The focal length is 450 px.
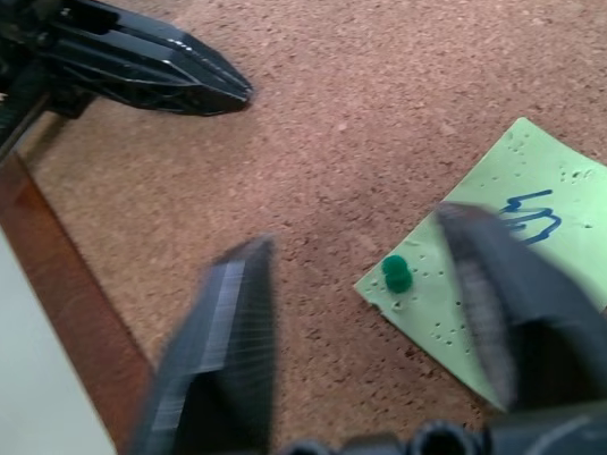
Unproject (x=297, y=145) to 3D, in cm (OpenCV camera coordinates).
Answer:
(-0.2, -2.9, 16.1)

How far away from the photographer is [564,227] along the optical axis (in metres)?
0.124

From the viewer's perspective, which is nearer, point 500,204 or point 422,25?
point 500,204

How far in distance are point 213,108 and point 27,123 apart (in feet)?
0.221

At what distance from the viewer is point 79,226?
0.163 metres

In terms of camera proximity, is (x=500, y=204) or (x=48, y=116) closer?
(x=500, y=204)

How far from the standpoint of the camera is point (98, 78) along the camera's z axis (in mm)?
163

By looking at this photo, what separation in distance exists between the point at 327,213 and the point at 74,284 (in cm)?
8.7

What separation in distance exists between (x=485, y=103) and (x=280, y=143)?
0.073 meters

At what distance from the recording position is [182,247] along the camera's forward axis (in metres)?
0.149

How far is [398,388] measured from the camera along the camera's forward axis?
0.115 meters

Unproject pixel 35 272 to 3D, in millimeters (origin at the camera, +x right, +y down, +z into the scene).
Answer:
(-92, 16, 155)

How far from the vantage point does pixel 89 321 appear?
0.463 ft

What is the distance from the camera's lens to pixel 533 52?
15.9 centimetres

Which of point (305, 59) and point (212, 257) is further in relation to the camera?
point (305, 59)

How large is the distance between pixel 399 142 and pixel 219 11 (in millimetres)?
120

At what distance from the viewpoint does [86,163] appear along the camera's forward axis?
0.178 meters

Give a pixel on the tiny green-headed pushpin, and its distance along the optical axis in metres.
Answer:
[396, 275], 0.123 metres
